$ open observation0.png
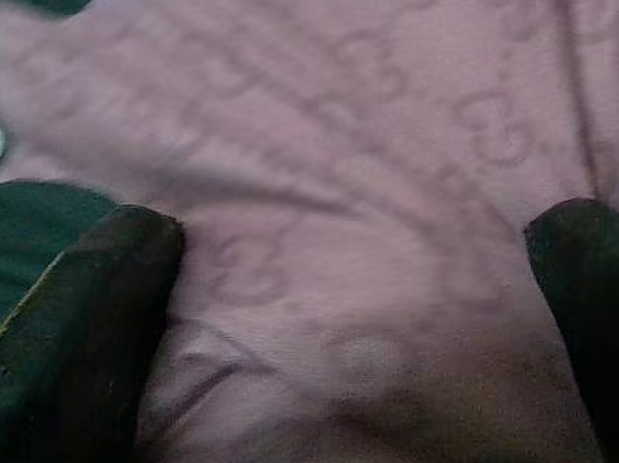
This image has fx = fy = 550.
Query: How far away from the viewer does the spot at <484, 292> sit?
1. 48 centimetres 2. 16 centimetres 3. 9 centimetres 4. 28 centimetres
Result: 3.
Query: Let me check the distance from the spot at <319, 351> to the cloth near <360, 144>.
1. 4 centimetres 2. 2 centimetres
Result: 1.
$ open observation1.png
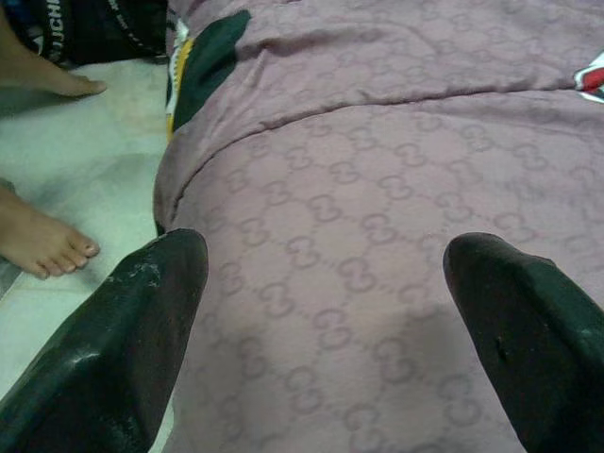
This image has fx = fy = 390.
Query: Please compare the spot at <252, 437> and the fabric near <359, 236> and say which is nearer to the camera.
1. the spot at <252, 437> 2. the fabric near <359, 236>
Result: 1.
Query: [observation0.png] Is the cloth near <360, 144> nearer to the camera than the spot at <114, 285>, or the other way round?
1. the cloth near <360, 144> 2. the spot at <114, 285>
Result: 2.
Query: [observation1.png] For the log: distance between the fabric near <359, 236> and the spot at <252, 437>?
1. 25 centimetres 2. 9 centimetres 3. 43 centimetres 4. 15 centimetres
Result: 2.
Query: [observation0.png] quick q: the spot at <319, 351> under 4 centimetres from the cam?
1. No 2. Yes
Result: 1.
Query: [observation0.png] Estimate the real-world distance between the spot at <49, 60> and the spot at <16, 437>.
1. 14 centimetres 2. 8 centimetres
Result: 2.
